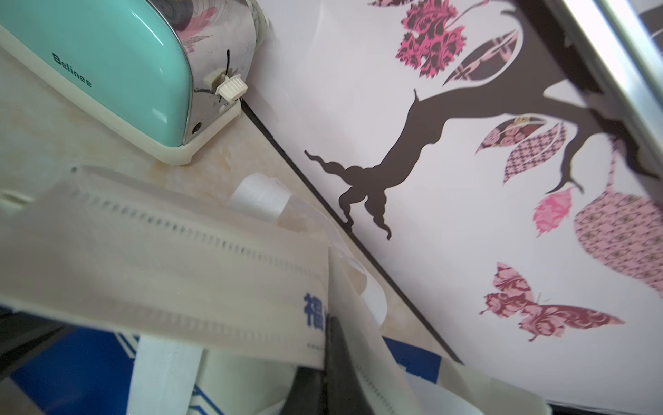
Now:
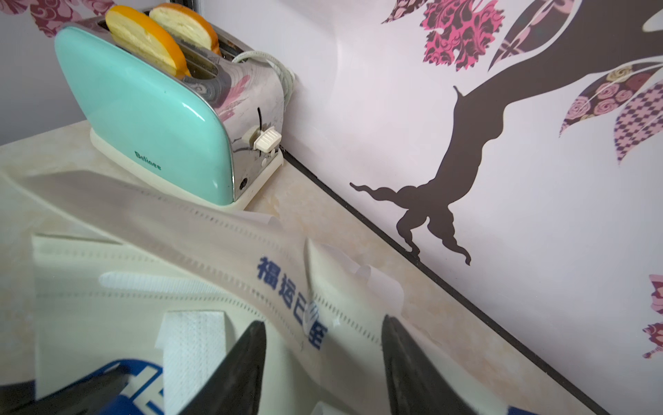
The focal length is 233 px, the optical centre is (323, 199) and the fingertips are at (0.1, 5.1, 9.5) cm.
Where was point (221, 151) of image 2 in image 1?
[180, 88]
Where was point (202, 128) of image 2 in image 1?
[161, 54]
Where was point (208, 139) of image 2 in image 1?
[166, 69]
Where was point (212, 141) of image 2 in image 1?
[171, 73]
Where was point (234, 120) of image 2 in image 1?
[200, 58]
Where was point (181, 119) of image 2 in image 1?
[132, 35]
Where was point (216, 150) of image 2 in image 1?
[174, 84]
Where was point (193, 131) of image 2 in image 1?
[147, 55]
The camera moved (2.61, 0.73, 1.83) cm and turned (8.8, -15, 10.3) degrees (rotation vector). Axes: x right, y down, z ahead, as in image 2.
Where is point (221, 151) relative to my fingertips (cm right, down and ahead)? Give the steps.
Match in image 1: (180, 88)
Lens distortion: small
With the camera's turn undone = (180, 88) rotated by (-8.8, 15, -10.3) degrees = (247, 157)
Parallax in x = 247 - 221 = 26 px
Pixels from centre = 247 - 323 = -76 px
Depth = (focal length × move right - pixels from centre × move ahead) / parallax = (233 × 2.61 - (-76) × 1.83) / 26 = (608.13 - (-139.08)) / 26 = 747.21 / 26 = 28.7 cm
Right of the camera ≈ -12.5 cm
Down from the camera ≈ -5.5 cm
Offset = (right, down, depth) - fingertips = (-12.5, -5.5, 28.7) - (0.1, 5.1, 9.5) = (-12.6, -10.6, 19.2) cm
If I closed now, would that point be between the fingertips? no
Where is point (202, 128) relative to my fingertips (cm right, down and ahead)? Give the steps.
Match in image 1: (161, 54)
Lens distortion: small
With the camera's turn undone = (161, 54) rotated by (-8.8, 15, -10.3) degrees = (231, 134)
Parallax in x = 231 - 202 = 29 px
Pixels from centre = 231 - 323 = -92 px
Depth = (focal length × move right - pixels from centre × move ahead) / parallax = (233 × 2.61 - (-92) × 1.83) / 29 = (608.13 - (-168.36)) / 29 = 776.49 / 29 = 26.8 cm
Right of the camera ≈ -13.9 cm
Down from the camera ≈ -7.6 cm
Offset = (right, down, depth) - fingertips = (-13.9, -7.6, 26.8) - (0.1, 5.1, 9.5) = (-14.0, -12.7, 17.3) cm
If I closed now, would that point be between the fingertips? no
